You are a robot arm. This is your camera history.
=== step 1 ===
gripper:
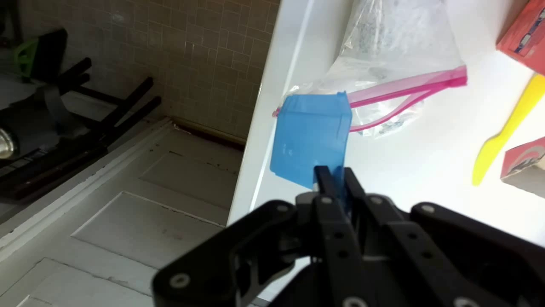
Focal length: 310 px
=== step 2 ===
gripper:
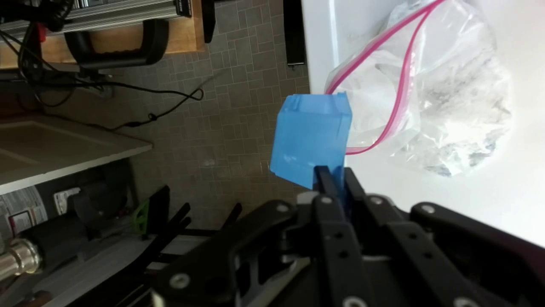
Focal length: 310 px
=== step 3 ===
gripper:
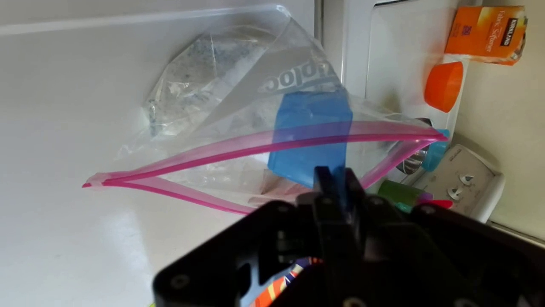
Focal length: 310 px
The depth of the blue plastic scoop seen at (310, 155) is eighteen centimetres.
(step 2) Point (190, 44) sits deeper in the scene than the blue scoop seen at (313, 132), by forty centimetres.
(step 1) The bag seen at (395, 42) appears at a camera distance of thirty-seven centimetres.
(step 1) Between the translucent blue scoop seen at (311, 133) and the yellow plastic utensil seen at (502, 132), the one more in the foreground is the translucent blue scoop.
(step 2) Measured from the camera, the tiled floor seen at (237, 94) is one hundred forty-four centimetres away.
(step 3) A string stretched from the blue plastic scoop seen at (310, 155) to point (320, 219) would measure eight centimetres.
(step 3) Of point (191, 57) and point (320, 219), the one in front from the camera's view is point (320, 219).
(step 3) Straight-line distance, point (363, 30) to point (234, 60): twenty-seven centimetres.
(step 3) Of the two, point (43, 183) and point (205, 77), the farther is point (205, 77).
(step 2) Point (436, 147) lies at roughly thirty-five centimetres from the camera.
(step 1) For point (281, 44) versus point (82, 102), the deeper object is point (82, 102).
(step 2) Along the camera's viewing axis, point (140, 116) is one hundred sixty-seven centimetres out.
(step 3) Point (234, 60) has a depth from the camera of thirty-three centimetres.
